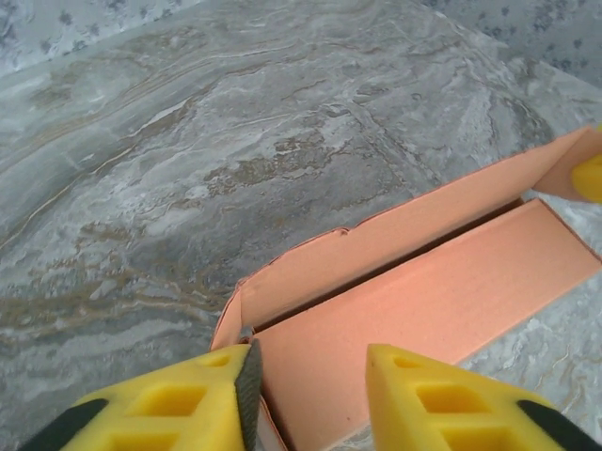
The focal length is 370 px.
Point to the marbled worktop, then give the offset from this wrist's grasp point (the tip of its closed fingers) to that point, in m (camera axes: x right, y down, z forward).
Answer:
(189,169), offset (-0.093, -0.080, 0.198)

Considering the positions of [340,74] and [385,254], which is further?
[340,74]

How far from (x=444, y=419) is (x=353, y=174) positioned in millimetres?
273

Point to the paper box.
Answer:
[442, 292]

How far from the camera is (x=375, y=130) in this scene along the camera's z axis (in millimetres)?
360

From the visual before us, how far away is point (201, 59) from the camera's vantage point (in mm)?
377

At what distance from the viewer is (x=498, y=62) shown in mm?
489

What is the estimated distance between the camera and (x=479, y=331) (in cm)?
13.0

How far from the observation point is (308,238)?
0.273 metres

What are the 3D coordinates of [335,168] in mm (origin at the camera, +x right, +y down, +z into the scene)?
(26, -50, 319)

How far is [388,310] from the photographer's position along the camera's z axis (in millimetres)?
129

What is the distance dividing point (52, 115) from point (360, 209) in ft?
0.862

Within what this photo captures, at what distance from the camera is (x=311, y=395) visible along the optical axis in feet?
0.371

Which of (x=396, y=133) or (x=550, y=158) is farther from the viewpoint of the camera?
(x=396, y=133)

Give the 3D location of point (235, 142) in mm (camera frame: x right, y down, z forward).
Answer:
(-60, -72, 316)

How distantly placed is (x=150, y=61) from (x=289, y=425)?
0.367 meters

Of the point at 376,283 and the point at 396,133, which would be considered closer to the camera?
the point at 376,283

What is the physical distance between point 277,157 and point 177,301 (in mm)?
147

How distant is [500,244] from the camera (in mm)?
150
